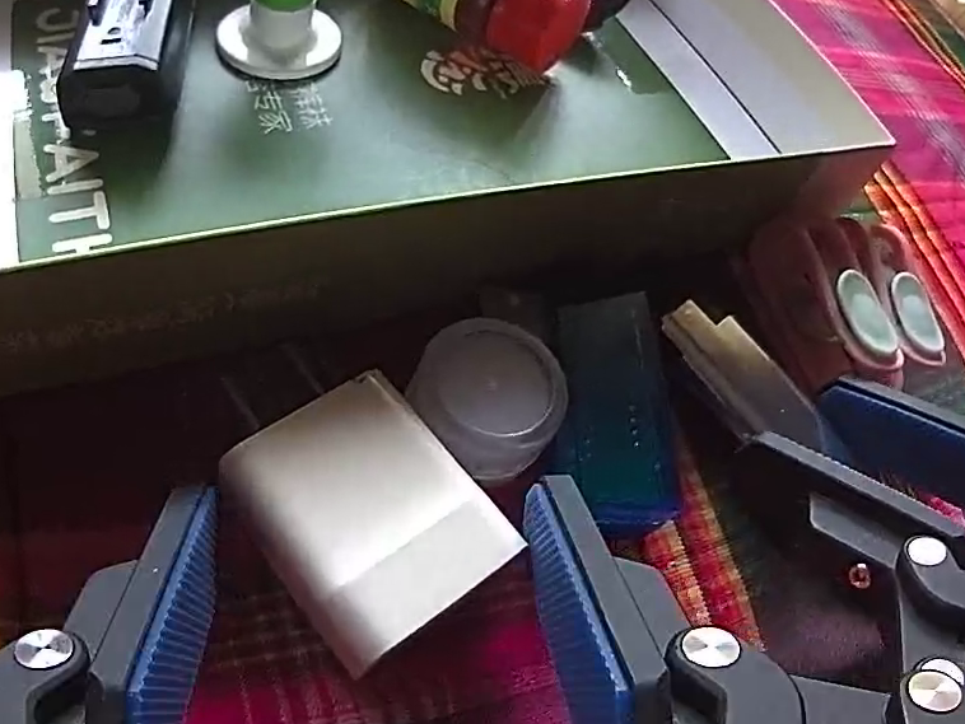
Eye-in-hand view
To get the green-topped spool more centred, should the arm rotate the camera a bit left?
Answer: Yes.
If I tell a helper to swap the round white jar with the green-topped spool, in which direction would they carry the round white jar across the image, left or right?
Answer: Left.
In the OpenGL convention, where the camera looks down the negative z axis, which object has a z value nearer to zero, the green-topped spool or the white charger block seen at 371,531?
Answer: The white charger block.
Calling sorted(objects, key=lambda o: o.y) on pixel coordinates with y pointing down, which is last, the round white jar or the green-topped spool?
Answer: The round white jar.
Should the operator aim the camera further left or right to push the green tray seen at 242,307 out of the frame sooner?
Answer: Right.
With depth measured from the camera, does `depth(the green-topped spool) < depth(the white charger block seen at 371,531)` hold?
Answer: No.
